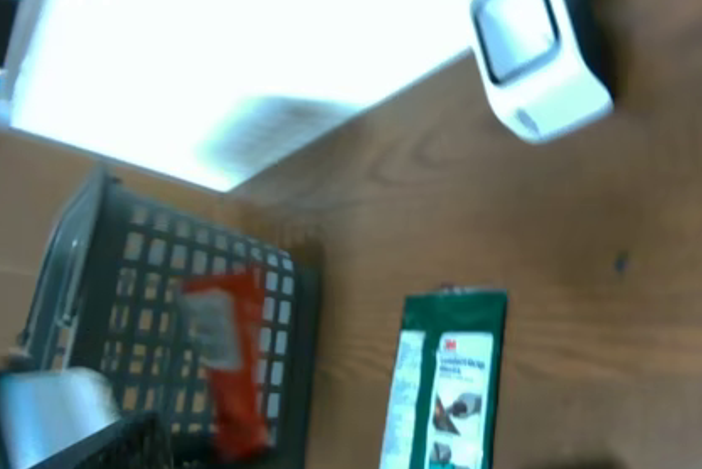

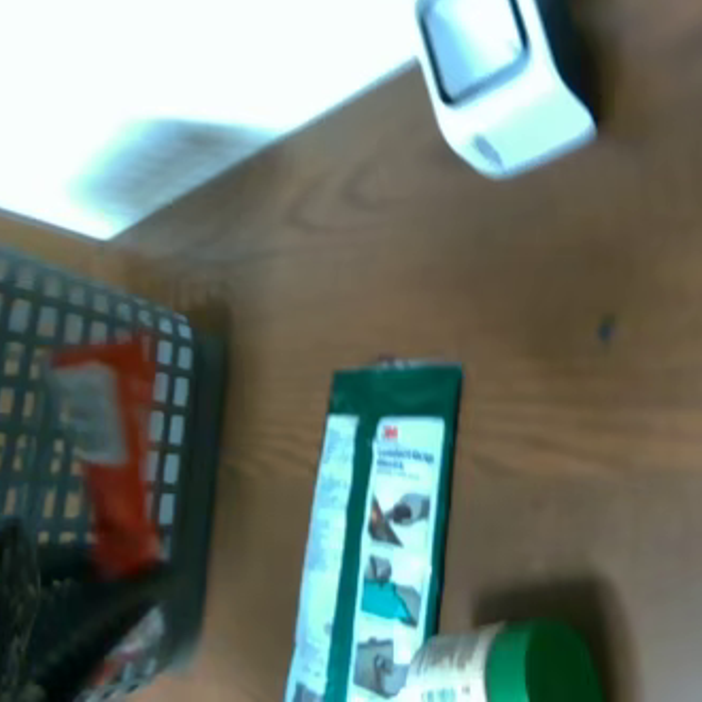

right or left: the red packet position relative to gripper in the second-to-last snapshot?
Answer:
left
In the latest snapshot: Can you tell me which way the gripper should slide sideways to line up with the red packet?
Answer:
left
